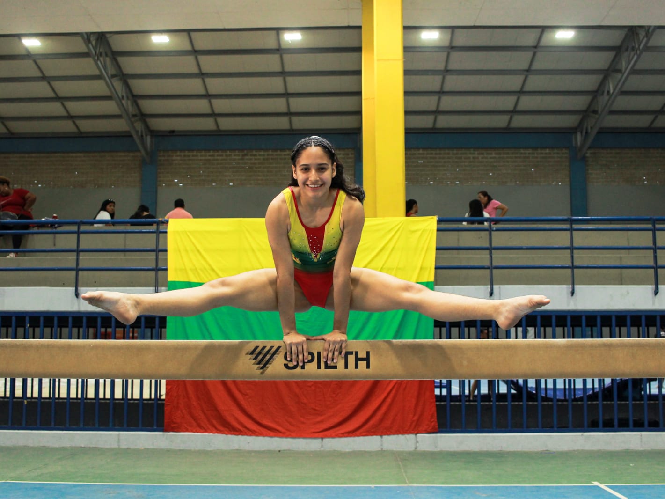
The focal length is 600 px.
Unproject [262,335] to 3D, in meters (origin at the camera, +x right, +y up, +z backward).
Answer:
(-0.83, -1.02, -7.08)

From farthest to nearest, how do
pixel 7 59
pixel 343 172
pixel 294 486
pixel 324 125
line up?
pixel 324 125, pixel 7 59, pixel 294 486, pixel 343 172

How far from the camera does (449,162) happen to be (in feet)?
54.5

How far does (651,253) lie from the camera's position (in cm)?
909

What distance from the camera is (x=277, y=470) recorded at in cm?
630

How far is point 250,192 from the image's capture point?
16587mm

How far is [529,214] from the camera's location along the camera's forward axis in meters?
16.2

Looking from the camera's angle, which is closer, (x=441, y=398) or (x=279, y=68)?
(x=441, y=398)

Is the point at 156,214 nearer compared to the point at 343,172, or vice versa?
the point at 343,172

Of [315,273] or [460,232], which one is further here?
[460,232]

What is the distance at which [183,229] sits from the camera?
7.18 m

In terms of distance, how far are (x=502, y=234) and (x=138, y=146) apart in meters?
10.7

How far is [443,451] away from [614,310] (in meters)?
2.74

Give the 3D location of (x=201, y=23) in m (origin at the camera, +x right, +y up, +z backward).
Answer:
(-2.04, 3.52, -9.30)

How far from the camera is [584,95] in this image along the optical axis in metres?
14.9

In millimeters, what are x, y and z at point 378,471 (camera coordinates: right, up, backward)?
(478, -2312, -6259)

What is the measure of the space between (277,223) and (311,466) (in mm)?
4281

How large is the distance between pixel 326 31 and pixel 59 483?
1027cm

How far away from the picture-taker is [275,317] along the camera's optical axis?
703 centimetres

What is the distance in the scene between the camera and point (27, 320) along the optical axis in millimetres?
7449

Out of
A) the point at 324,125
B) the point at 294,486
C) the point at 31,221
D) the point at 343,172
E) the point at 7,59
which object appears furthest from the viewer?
the point at 324,125

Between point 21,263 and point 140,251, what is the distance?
2.67 metres

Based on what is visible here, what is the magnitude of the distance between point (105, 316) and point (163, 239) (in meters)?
1.60
